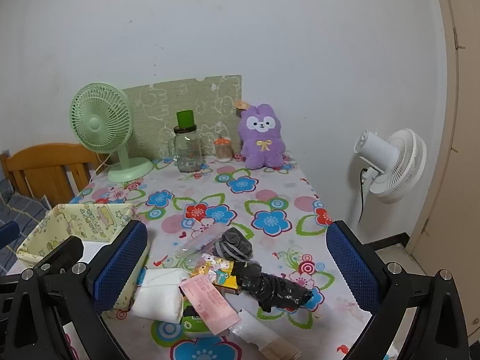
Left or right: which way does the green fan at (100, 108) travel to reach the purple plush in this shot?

right

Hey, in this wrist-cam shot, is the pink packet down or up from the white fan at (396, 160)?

down

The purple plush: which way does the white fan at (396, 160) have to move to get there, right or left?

left

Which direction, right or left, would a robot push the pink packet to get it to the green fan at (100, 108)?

left

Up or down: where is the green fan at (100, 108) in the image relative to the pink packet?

up

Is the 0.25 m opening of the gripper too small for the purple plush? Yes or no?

no

